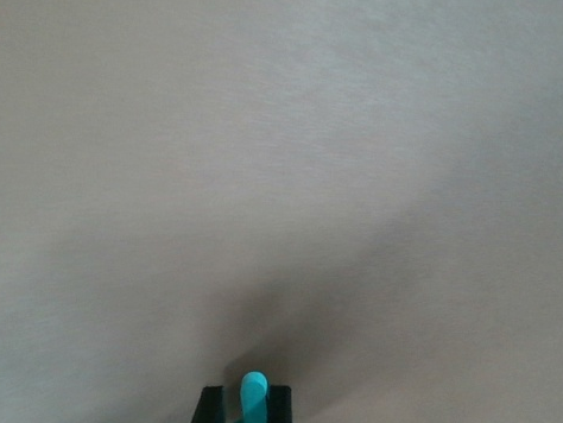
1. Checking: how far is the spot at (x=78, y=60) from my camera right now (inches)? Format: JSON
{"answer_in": 6.2}
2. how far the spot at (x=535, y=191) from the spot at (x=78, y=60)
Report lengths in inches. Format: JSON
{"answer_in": 6.5}
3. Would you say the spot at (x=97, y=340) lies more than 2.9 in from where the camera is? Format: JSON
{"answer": true}
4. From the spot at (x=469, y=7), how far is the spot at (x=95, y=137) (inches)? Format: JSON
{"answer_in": 5.4}
